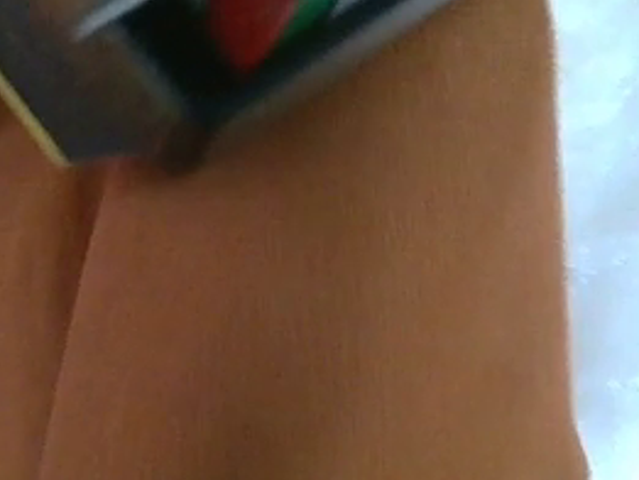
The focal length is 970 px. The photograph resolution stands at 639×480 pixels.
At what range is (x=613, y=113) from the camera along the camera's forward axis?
0.16 metres

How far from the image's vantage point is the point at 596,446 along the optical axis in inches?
6.06

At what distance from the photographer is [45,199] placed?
139 mm

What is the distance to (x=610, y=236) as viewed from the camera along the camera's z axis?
0.15 meters
